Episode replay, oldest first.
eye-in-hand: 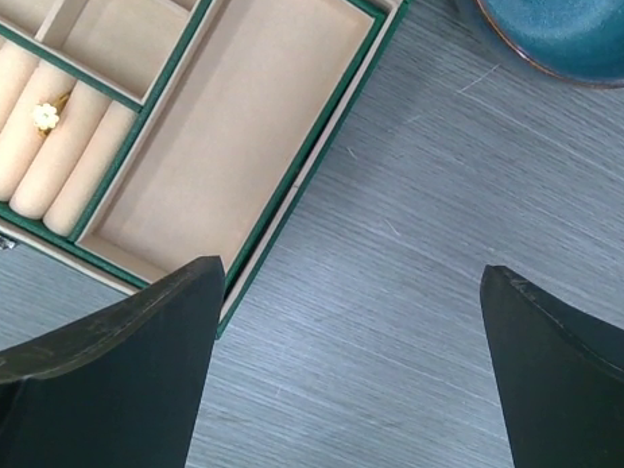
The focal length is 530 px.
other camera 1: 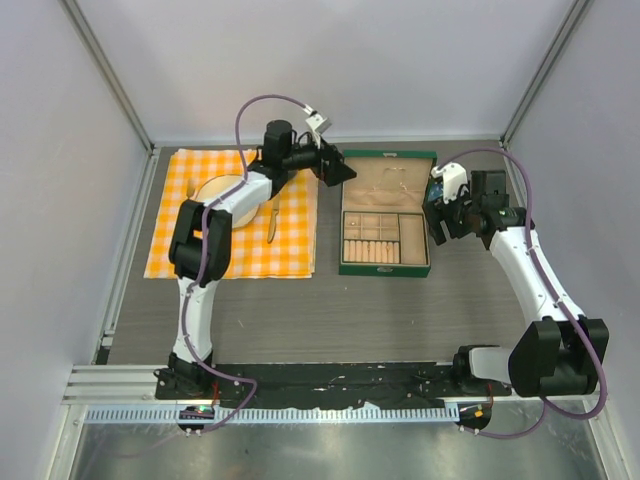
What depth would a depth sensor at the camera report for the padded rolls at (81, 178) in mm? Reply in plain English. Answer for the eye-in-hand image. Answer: It's about 230 mm away.
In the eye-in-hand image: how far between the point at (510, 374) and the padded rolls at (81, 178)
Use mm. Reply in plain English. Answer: That's roughly 189 mm.
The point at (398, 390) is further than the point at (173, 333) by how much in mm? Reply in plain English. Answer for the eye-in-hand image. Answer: The gap is 198 mm.
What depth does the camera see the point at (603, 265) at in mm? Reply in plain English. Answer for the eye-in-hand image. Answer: That's 304 mm.
